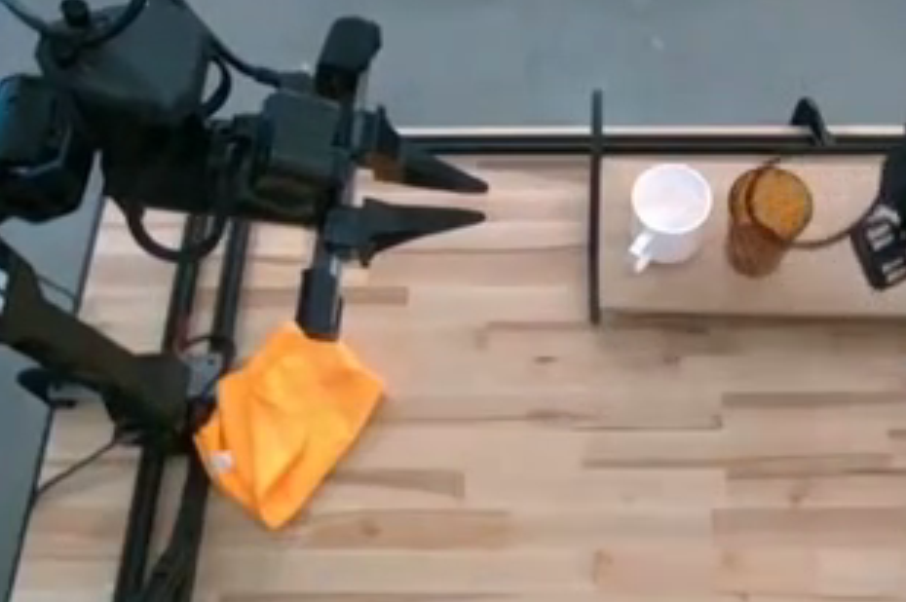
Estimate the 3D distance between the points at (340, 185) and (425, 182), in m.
0.05
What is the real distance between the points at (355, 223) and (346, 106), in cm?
7.1
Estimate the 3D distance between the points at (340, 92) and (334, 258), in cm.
10.1
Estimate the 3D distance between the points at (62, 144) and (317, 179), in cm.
13.3
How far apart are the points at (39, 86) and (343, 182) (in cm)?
16.9
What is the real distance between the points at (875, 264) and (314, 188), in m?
0.47
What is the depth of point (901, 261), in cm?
75.4
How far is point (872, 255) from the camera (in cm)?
75.1
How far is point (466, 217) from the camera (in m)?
0.55
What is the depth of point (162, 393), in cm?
89.1
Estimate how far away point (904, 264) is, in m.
0.75
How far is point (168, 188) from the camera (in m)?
0.51
